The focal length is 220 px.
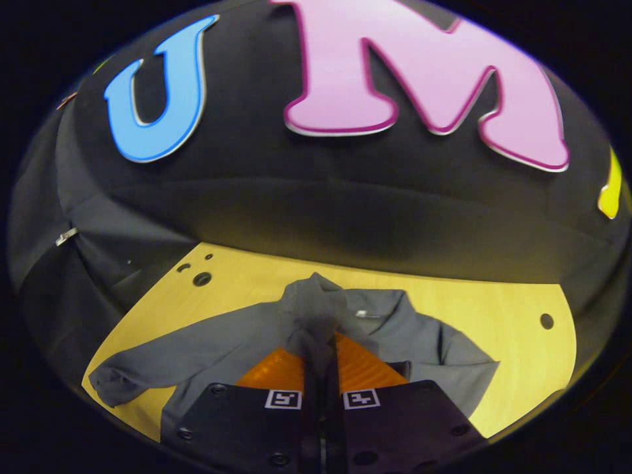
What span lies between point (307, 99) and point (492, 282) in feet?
1.77

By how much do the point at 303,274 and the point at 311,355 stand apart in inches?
14.15

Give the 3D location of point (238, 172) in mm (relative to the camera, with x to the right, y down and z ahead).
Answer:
(-113, -107, 281)

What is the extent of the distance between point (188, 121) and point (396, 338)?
0.47 metres

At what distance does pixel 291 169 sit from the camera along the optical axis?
262 millimetres

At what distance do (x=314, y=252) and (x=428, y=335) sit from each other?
0.29 meters

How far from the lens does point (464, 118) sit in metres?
0.15

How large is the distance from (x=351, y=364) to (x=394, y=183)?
22.8 cm

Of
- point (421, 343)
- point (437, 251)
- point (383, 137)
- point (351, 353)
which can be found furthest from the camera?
point (437, 251)

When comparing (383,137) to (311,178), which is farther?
(311,178)

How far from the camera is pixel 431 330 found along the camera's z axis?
0.916ft

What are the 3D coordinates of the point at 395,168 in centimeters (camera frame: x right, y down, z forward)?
(9.4, -9.2, 22.5)

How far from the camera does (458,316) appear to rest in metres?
0.31

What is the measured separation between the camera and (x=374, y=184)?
0.827 ft

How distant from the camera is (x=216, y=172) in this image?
0.29 meters

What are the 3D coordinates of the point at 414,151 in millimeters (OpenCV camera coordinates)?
(110, -109, 200)

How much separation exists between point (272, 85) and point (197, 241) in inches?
21.94

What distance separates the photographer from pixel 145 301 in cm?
40.0

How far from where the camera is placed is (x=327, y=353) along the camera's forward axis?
109 mm

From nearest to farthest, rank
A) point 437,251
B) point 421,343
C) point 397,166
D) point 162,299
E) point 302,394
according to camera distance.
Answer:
1. point 302,394
2. point 397,166
3. point 421,343
4. point 437,251
5. point 162,299

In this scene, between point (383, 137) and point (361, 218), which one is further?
point (361, 218)

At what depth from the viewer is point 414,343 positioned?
0.27m

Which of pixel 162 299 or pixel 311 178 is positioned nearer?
pixel 311 178
